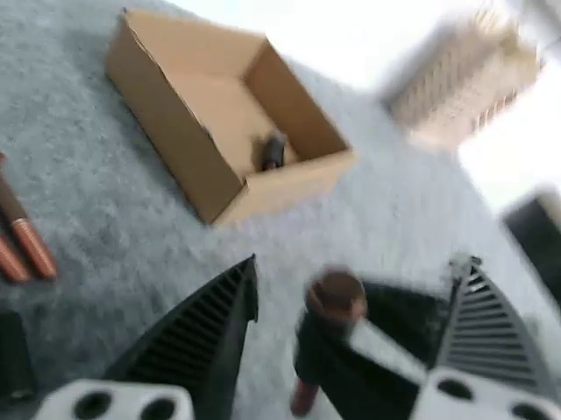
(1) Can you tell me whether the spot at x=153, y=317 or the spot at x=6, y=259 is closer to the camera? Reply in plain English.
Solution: The spot at x=6, y=259, I think.
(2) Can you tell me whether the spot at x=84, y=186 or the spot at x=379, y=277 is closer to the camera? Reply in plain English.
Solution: The spot at x=84, y=186, I think.
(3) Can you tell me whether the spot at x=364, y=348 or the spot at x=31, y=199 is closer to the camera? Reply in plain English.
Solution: The spot at x=31, y=199, I think.
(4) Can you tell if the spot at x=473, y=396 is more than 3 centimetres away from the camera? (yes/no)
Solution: yes
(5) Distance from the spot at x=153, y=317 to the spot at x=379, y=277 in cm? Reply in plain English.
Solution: roughly 20.7 centimetres
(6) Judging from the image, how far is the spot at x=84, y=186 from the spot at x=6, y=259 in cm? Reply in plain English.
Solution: Just about 6.4 centimetres.
